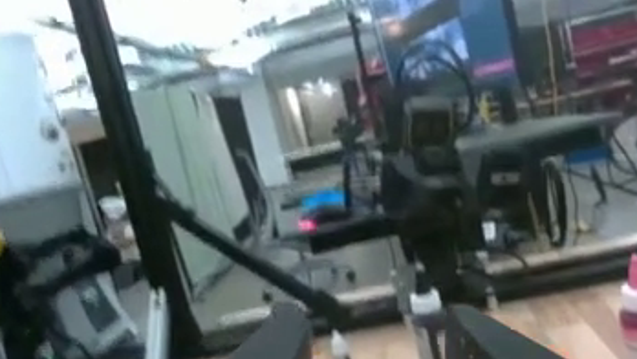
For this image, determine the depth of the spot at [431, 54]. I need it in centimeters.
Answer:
Estimated at 148.0 centimeters.
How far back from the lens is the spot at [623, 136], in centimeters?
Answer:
Maybe 470.8 centimeters.
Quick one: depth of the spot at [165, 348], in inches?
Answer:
30.0 inches, roughly.
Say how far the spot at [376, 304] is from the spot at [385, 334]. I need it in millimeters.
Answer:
About 75 millimeters.
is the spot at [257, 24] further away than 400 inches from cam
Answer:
no
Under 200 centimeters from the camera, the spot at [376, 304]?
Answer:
yes
